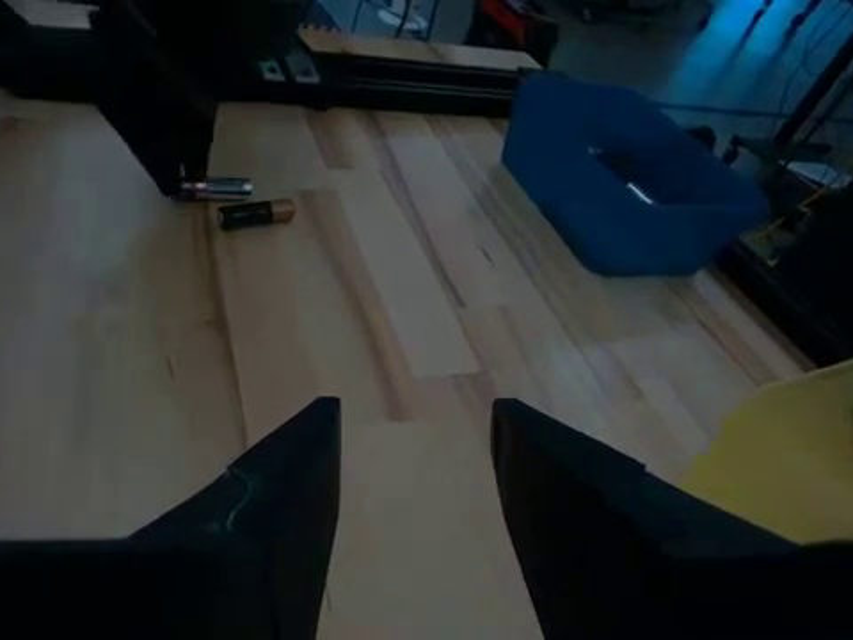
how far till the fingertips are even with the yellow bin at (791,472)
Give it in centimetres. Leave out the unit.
16.9
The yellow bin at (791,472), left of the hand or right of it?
right
